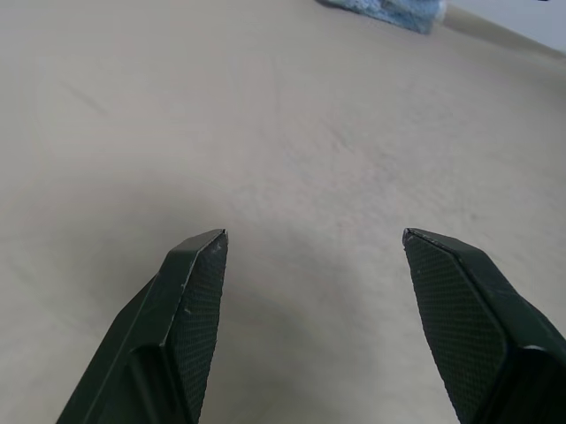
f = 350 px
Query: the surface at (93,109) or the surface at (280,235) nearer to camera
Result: surface at (280,235)
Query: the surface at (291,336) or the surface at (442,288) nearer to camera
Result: surface at (442,288)
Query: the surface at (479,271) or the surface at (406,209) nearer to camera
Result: surface at (479,271)
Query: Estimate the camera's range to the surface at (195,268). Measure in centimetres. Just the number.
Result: 7.4
